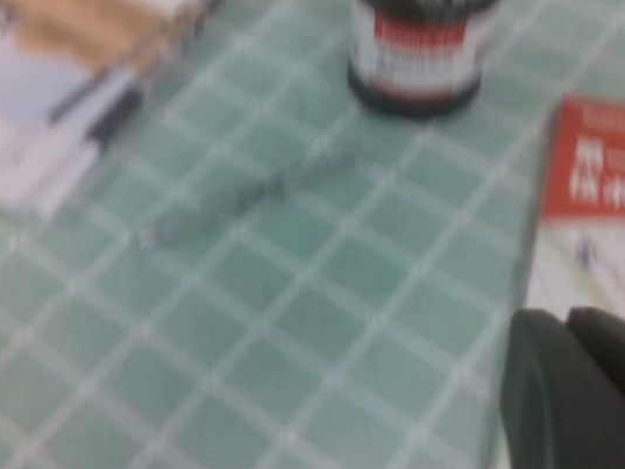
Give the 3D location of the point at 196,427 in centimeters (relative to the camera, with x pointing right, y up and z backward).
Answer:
(-5.7, -9.4, -34.1)

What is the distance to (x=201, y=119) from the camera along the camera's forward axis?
1.450 feet

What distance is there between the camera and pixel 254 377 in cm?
35.3

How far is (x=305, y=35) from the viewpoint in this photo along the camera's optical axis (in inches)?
18.88

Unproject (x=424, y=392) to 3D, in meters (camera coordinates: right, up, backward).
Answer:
(0.054, -0.077, -0.347)

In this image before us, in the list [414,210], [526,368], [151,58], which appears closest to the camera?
[526,368]

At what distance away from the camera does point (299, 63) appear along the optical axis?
467 mm

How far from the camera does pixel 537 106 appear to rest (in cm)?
44.1

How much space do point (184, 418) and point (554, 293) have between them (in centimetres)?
19.3

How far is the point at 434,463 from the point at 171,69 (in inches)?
11.66

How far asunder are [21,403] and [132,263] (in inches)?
3.57

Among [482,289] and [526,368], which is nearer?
[526,368]

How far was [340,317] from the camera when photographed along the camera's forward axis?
0.369m

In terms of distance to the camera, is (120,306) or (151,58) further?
(151,58)

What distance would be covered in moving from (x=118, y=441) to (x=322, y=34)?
0.293 m

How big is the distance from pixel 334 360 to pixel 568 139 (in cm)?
18.7

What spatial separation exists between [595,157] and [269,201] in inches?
7.23

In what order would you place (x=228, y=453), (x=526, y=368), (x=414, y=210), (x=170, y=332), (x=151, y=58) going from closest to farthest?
(x=526, y=368), (x=228, y=453), (x=170, y=332), (x=414, y=210), (x=151, y=58)

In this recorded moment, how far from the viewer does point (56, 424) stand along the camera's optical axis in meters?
0.344

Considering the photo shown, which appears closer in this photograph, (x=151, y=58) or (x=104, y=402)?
(x=104, y=402)

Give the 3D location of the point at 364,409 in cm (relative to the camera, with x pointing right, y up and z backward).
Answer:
(2.5, -8.5, -34.4)

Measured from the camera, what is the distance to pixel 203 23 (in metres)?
0.486

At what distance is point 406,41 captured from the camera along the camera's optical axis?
387 mm
